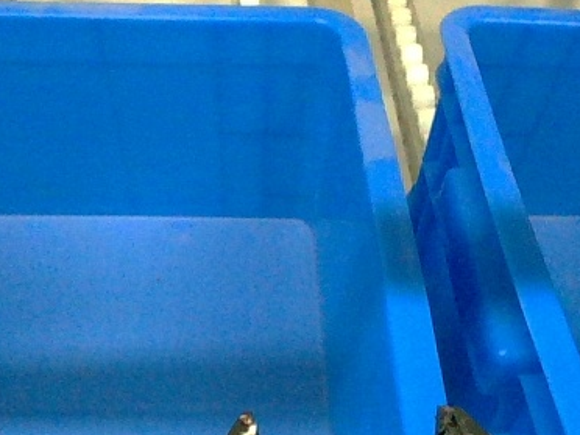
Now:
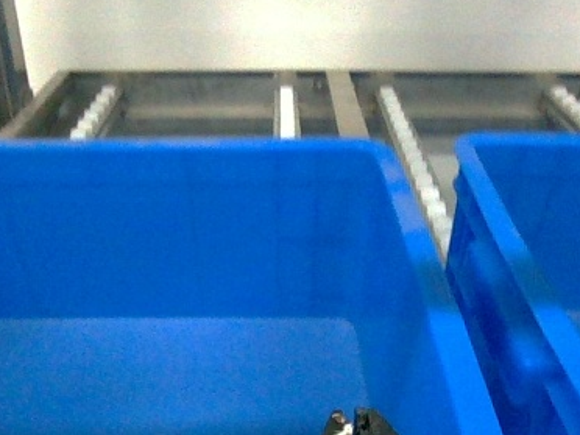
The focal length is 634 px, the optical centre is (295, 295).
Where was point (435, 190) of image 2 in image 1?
[418, 51]
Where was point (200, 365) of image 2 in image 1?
[131, 277]
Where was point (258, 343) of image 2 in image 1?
[199, 251]
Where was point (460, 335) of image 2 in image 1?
[424, 325]
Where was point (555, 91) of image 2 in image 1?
out of view
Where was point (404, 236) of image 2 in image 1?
[366, 167]
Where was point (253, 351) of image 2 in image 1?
[193, 261]
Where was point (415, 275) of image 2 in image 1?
[376, 224]
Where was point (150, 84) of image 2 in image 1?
out of view
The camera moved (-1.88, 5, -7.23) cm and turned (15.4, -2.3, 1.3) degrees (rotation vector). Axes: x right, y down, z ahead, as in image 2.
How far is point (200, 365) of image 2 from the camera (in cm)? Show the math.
Match in image 1: (131, 277)
Lens distortion: small
Corrected for the turn = (131, 277) rotated by (-15.4, 2.3, -1.3) degrees = (155, 453)
Disparity in y = 453 - 365 = 88 px
Pixels from centre = 453 - 295 = 158 px
Depth = (focal length * move down - pixels from centre * move ahead) / disparity = (634 * 5 - 158 * (-7.23)) / 88 = (3170 - (-1142.34)) / 88 = 4312.34 / 88 = 49.0 cm
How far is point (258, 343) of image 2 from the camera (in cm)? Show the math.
Match in image 1: (199, 251)
Lens distortion: small
Corrected for the turn = (199, 251) rotated by (-15.4, 2.3, -1.3) degrees = (225, 425)
Disparity in y = 425 - 343 = 82 px
Pixels from centre = 425 - 295 = 130 px
Depth = (focal length * move down - pixels from centre * move ahead) / disparity = (634 * 5 - 130 * (-7.23)) / 82 = (3170 - (-939.9)) / 82 = 4109.9 / 82 = 50.1 cm
